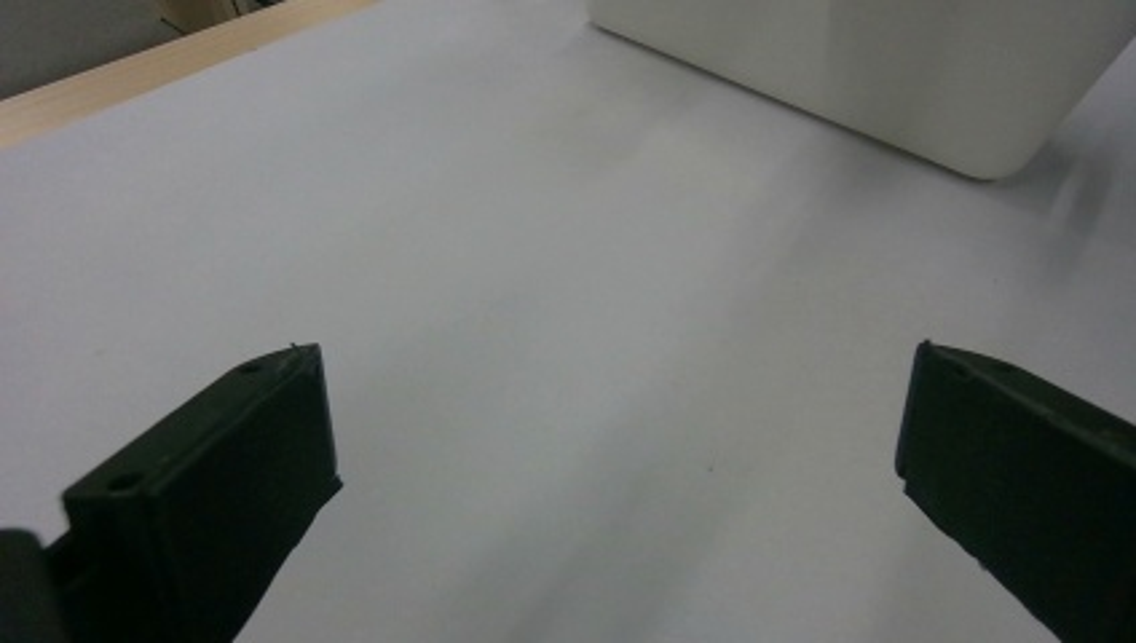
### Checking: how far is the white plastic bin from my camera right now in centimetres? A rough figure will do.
around 26 cm

